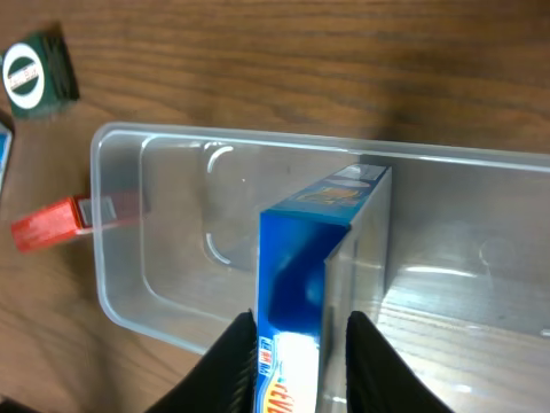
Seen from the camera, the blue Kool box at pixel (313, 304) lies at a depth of 9 centimetres.
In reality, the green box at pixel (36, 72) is 7 centimetres wide.
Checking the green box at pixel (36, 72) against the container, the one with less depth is the container.
